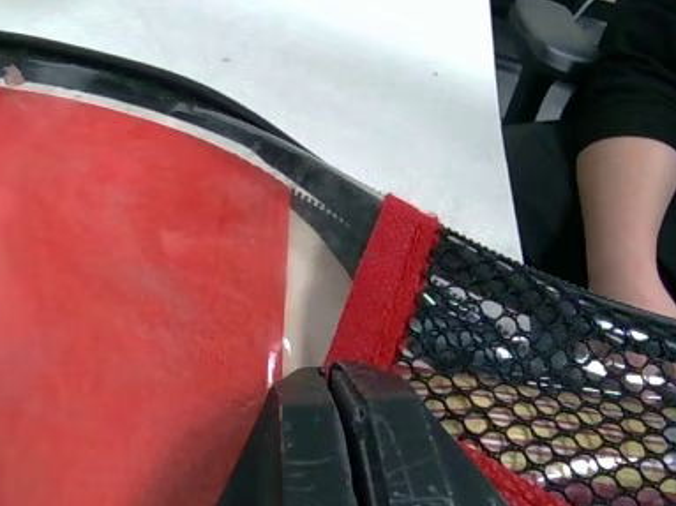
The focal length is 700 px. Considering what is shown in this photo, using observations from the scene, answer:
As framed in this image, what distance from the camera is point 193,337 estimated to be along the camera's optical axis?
11.0 cm

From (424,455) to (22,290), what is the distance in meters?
0.072

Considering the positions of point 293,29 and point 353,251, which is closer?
point 353,251

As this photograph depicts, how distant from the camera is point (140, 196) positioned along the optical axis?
0.426 feet

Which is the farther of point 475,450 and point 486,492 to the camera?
point 475,450

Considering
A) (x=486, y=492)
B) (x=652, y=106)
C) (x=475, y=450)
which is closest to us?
(x=486, y=492)

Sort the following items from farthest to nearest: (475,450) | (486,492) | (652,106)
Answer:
(652,106) → (475,450) → (486,492)

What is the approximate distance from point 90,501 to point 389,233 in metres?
0.066

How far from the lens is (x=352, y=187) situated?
0.138m

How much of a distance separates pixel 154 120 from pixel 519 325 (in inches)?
3.27

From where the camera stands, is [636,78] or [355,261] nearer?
[355,261]

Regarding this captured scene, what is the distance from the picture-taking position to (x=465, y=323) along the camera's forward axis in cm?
11.7

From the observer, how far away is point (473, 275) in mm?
122

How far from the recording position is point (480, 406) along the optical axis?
11.0 cm

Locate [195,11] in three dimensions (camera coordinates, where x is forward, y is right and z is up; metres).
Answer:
(0.322, -0.065, 0.110)

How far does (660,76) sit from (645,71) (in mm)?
15

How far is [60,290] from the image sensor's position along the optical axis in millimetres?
110

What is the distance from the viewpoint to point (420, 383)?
0.358 ft

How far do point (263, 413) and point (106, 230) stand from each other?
0.058 m

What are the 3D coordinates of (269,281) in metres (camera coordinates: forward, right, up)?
(0.122, -0.012, -0.005)

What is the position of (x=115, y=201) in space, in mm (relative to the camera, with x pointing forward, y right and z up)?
(128, -41, 10)

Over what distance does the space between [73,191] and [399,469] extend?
0.284ft

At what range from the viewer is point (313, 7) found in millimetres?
361
